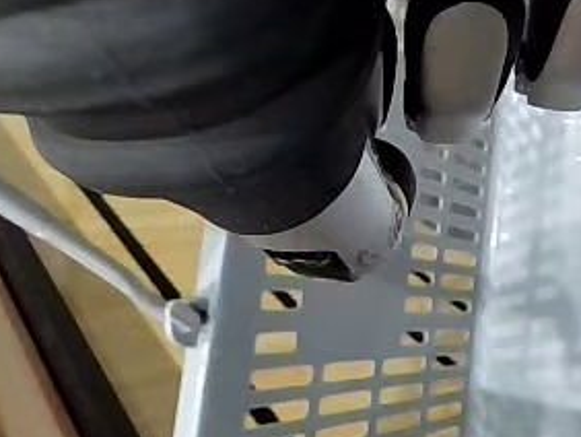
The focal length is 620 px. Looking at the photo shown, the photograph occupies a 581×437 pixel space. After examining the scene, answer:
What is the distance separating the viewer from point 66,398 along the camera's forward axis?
413mm

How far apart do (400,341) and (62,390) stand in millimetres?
235

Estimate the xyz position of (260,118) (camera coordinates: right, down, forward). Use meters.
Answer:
(-0.003, -0.011, 0.067)

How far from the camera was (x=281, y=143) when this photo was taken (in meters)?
0.071

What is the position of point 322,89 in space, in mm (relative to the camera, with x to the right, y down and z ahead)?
(4, -14, 68)

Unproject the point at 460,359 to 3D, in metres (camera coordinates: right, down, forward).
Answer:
(0.095, 0.079, 0.344)

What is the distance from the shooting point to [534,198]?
33.5cm

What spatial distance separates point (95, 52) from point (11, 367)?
0.420m

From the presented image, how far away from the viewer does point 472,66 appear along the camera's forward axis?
96 millimetres

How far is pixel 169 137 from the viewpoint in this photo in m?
0.069

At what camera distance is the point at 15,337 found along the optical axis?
18.10 inches

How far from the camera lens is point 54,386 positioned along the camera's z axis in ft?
1.404

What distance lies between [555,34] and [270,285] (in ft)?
0.546

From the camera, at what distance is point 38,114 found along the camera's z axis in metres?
0.068

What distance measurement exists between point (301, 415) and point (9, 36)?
0.238 metres

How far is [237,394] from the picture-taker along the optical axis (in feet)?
0.786
